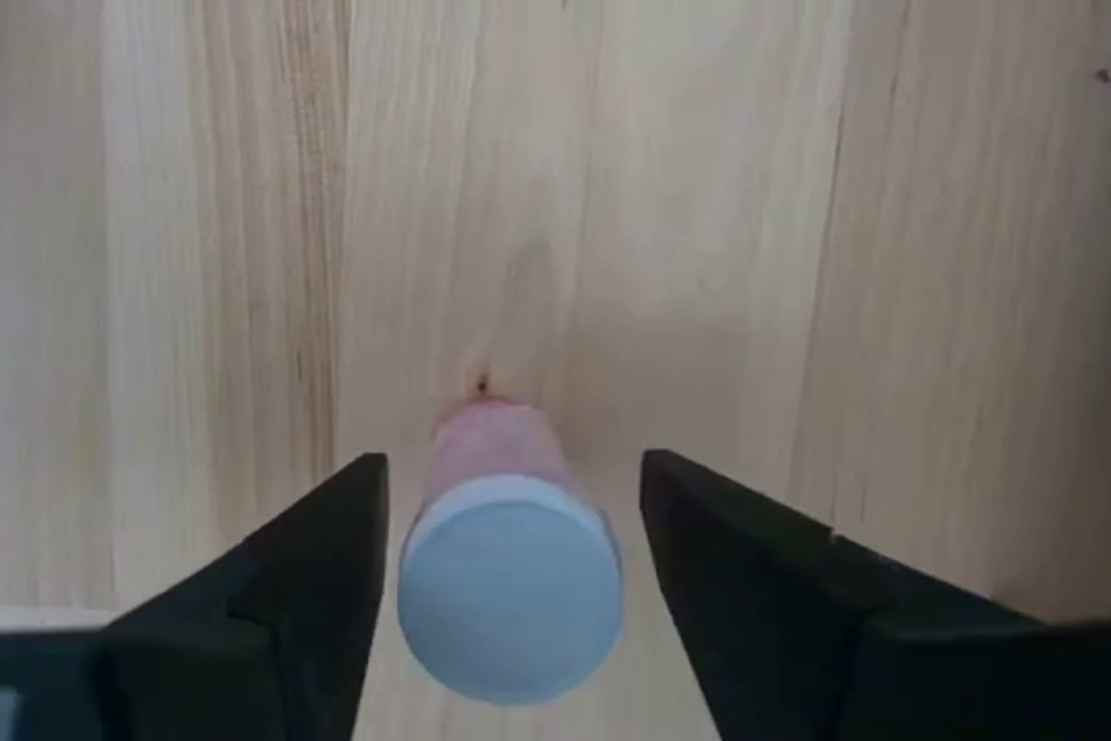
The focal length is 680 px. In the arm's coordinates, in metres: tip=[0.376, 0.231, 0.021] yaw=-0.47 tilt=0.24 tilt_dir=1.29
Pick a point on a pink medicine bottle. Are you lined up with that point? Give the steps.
Pink medicine bottle: pixel (505, 567)
Spot straight below the gripper: (522, 486)
Offset right in the image ≈ -0.004 m
Offset up in the image ≈ 0.000 m
Image right, in the arm's axes = (cos(yaw), sin(yaw)) = (cos(-0.47), sin(-0.47)) = (0.892, -0.453)
Image up, in the arm's axes = (-sin(yaw), cos(yaw)) = (0.453, 0.892)
Move = offset right × image right + offset up × image up = -0.004 × (0.892, -0.453) + 0.000 × (0.453, 0.892) = (-0.004, 0.002) m
Target = tip + move = (0.376, 0.231) + (-0.004, 0.002) = (0.372, 0.233) m
Distance to move = √((-0.004)² + 0.002²) = 0.004 m
Lined up (within 0.02 m)? 0.004 < 0.02, so yes
